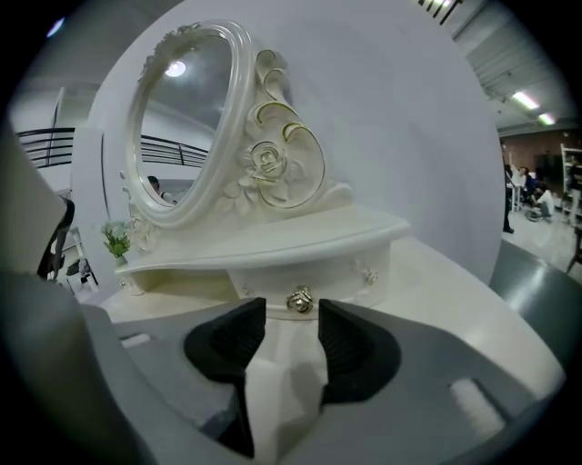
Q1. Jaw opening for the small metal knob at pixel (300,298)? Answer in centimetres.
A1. 2.6 centimeters.

